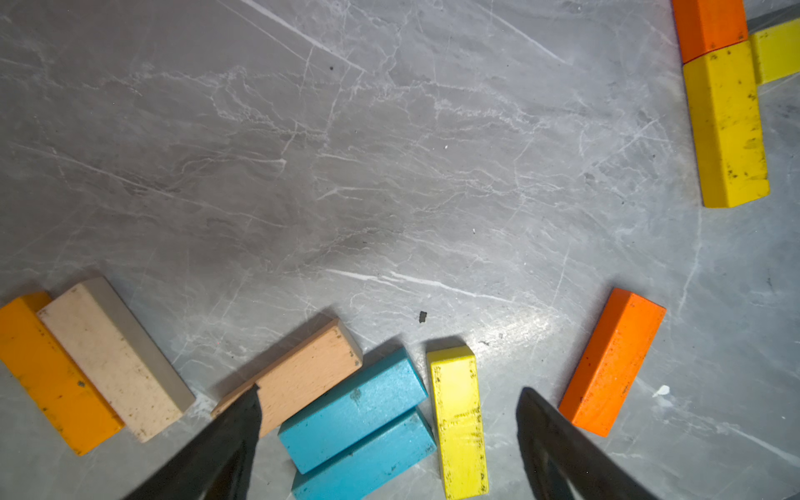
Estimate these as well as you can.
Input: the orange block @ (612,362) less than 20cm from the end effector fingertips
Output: Yes
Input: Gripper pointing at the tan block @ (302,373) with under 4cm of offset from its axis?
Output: No
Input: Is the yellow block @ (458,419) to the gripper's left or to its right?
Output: right
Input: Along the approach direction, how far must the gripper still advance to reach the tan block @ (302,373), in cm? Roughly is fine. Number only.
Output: 5
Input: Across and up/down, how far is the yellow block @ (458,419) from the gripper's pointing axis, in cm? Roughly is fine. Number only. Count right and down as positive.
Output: 4, 8
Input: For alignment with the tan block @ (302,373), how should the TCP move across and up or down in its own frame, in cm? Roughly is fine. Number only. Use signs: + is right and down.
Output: -5, 5
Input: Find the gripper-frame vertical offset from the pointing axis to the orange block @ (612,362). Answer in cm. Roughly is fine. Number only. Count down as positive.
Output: 6
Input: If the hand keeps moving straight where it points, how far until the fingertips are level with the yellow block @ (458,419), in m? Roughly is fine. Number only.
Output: 0.05
